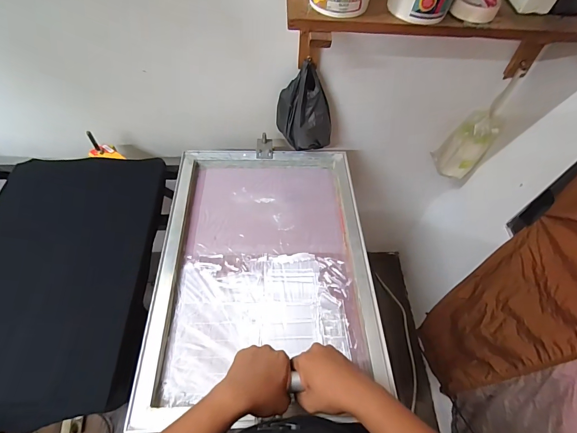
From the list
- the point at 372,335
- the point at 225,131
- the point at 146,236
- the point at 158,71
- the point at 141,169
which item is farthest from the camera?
the point at 225,131

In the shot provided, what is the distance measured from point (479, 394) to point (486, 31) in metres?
1.003

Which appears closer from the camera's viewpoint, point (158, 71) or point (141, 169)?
point (141, 169)

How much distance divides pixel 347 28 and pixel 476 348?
3.201ft

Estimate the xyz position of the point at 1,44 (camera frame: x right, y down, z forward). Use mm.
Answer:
(-768, -459, 858)

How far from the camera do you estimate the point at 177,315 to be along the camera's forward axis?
2.160ft

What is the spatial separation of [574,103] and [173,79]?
3.430 feet

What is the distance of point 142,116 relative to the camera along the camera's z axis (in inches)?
40.96

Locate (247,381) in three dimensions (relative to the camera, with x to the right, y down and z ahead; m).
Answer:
(-0.056, 0.224, 0.436)

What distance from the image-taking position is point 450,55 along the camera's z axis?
938 mm

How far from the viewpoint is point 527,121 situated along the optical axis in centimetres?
85.1

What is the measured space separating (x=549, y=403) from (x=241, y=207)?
0.834 m

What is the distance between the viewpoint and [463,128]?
1005 millimetres

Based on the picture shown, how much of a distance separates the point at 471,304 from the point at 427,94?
27.13 inches

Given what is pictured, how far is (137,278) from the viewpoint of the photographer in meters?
0.706

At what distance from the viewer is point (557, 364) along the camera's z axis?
715 millimetres

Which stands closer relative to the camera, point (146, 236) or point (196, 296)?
point (196, 296)

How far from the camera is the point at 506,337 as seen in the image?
33.87 inches

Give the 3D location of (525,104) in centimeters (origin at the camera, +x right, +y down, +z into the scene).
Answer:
(62.8, -29.7, 85.0)

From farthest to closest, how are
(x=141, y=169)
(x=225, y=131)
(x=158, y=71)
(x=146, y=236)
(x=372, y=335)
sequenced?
1. (x=225, y=131)
2. (x=158, y=71)
3. (x=141, y=169)
4. (x=146, y=236)
5. (x=372, y=335)

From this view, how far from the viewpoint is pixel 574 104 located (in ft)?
2.345

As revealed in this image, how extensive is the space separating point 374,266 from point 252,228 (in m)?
1.076

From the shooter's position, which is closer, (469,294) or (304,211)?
(304,211)
